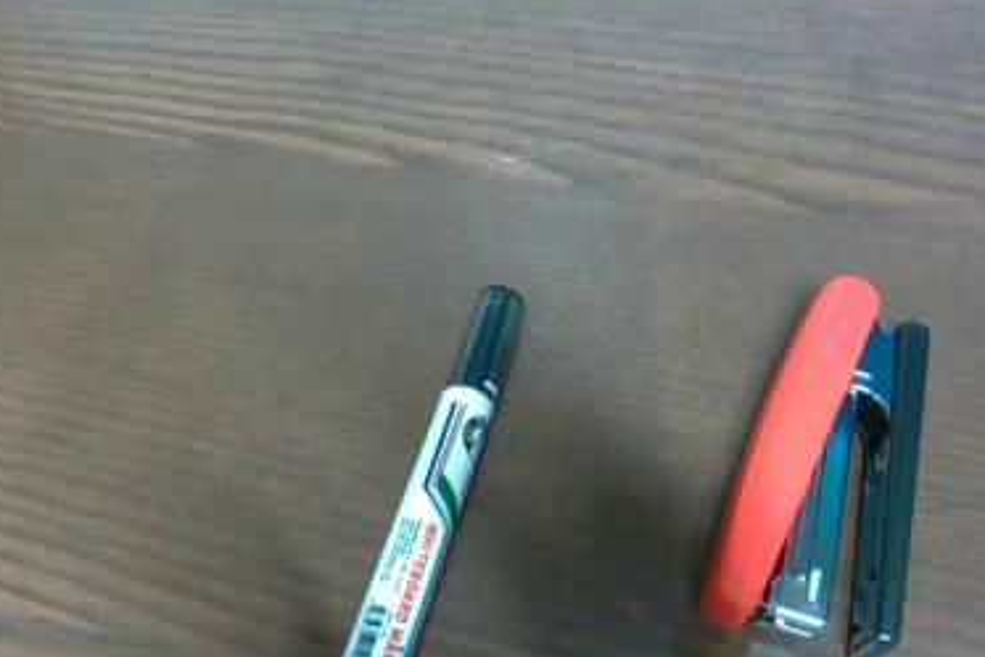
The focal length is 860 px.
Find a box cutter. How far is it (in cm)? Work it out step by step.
Location: (846, 397)
Edges: (750, 441), (915, 486)
Apparent size = √((915 - 750)² + (486 - 441)²) = 171 px
Physical size ≈ 4.1 cm
Distance = focal length · physical size / apparent size = 860 · 4.1 / 171 = 20.6 cm
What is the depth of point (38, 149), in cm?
32.6
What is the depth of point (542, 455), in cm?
23.5
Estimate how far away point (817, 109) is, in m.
0.30
